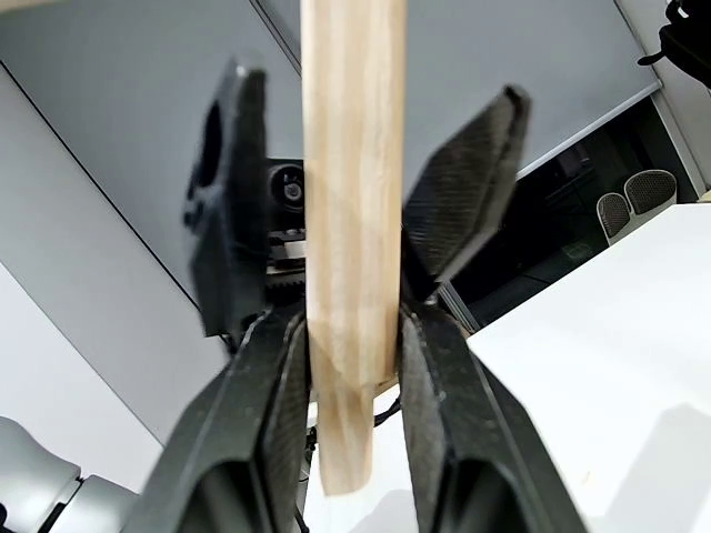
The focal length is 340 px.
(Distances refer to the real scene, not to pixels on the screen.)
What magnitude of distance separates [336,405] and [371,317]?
2.6 cm

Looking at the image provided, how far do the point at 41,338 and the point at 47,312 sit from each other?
70 millimetres

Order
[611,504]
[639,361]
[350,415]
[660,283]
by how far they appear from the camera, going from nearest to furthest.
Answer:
1. [350,415]
2. [611,504]
3. [639,361]
4. [660,283]

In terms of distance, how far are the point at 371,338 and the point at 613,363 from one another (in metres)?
0.367

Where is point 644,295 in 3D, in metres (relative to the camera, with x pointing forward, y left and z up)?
(0.392, -0.337, -0.012)

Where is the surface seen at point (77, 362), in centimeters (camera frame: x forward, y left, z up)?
(92.3, 76.3, -21.0)

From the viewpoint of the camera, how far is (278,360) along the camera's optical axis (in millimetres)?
67

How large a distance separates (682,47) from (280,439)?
124.7 cm

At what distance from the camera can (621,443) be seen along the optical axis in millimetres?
269

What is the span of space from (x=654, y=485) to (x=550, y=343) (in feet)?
0.682

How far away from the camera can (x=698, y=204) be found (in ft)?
1.557

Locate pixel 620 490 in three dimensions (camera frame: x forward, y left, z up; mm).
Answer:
(241, -191, -148)

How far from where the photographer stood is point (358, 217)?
0.078m

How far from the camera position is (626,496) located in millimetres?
235

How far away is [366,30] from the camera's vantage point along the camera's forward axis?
0.072m

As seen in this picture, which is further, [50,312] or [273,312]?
[50,312]

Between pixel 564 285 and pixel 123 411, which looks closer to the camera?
pixel 564 285

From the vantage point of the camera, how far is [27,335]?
0.876m

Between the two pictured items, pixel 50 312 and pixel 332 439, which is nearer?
pixel 332 439

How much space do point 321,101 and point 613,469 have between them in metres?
0.328

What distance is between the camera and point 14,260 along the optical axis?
2.966ft

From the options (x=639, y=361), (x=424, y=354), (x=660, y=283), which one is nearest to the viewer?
(x=424, y=354)

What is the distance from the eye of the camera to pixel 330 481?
0.098m
